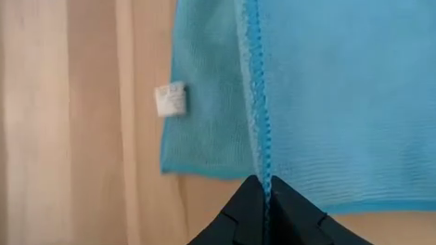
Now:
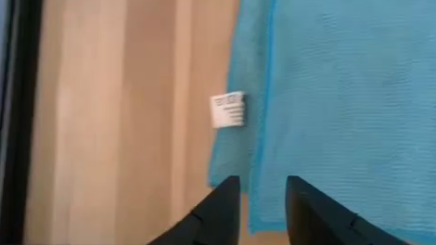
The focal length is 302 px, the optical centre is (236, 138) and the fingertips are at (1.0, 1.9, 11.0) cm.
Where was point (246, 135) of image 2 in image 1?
[189, 122]
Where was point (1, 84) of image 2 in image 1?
out of view
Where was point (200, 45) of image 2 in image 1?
[142, 40]
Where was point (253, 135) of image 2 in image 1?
[196, 120]
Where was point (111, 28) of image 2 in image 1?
[54, 27]
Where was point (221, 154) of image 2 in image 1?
[169, 141]
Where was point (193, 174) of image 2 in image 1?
[144, 163]
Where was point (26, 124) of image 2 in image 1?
out of view
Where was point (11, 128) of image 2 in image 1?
out of view
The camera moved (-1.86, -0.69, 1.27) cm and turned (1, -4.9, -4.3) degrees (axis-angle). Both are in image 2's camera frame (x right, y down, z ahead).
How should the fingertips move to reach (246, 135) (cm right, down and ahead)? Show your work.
In image 1: (189, 122)
Lens distortion: small
Corrected for the turn = (189, 122) rotated by (-1, 4.9, 4.3) degrees = (216, 125)
Parallax in x = 216 - 246 = -30 px
Pixels from centre = 216 - 236 = -20 px
Depth = (focal length * move right - pixels from centre * move ahead) / parallax = (302 * (-1.86) - (-20) * 1.27) / (-30) = (-561.72 - (-25.4)) / (-30) = -536.32 / (-30) = 17.9 cm
Right of the camera = (x - centre x) * depth / focal length = (246 - 236) * 17.9 / 302 = 0.6 cm
Down from the camera = (y - centre y) * depth / focal length = (135 - 138) * 17.9 / 302 = -0.2 cm
Offset = (right, down, depth) - fingertips = (0.6, -0.2, 17.9) - (1.0, 1.9, 11.0) = (-0.4, -2.1, 6.9) cm
Between the fingers? no
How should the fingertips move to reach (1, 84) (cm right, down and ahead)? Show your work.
In image 1: out of view, so can't triangulate
Depth: about 25.2 cm
Right of the camera: about -19.9 cm
Down from the camera: about -4.6 cm
Offset = (right, down, depth) - fingertips = (-19.9, -4.6, 25.2) - (1.0, 1.9, 11.0) = (-20.9, -6.5, 14.2) cm
Between the fingers? no
